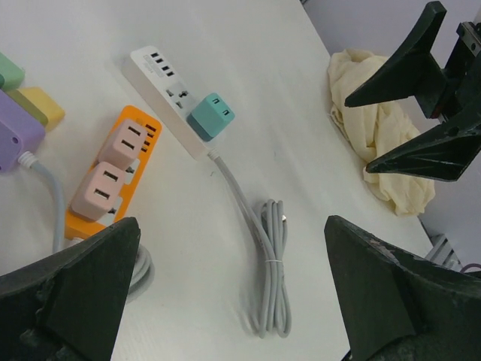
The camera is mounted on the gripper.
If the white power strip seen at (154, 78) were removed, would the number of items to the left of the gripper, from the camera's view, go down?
yes
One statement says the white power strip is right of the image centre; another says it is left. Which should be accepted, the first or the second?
the second
